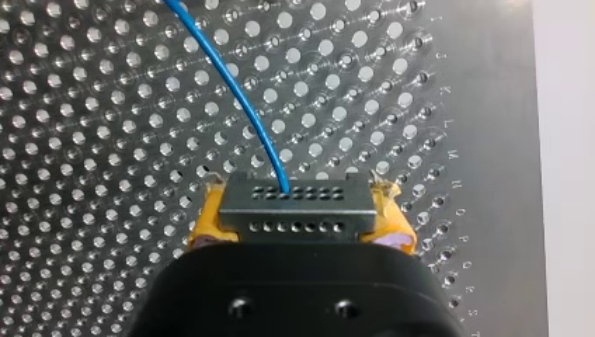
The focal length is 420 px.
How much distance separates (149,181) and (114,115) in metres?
0.051

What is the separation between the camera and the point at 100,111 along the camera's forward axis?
285 millimetres

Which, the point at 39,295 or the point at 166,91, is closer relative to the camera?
the point at 166,91

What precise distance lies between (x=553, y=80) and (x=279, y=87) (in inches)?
6.29

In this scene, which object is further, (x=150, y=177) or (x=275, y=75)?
(x=150, y=177)

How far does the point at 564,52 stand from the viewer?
0.238 meters

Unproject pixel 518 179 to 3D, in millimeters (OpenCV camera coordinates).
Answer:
(137, 3, 261)

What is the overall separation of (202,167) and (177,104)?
1.81 inches

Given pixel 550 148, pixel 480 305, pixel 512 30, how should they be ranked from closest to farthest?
1. pixel 512 30
2. pixel 550 148
3. pixel 480 305

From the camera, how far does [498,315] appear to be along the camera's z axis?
0.971 feet

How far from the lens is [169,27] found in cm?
25.8

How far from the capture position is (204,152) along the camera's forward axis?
28.5cm

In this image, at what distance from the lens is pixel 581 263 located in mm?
280

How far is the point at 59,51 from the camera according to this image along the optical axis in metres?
0.274

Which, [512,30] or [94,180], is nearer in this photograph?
[512,30]

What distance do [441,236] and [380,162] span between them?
0.066 m

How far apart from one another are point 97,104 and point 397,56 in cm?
19.9

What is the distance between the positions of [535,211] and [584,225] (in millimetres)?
37

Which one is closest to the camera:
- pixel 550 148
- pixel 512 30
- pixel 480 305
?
pixel 512 30

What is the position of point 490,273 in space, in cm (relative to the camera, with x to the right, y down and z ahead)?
(13.1, 6.7, 28.6)

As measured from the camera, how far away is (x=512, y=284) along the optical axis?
0.286 metres

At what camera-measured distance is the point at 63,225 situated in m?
0.325

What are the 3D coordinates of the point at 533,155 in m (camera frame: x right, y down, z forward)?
(0.143, -0.011, 0.254)
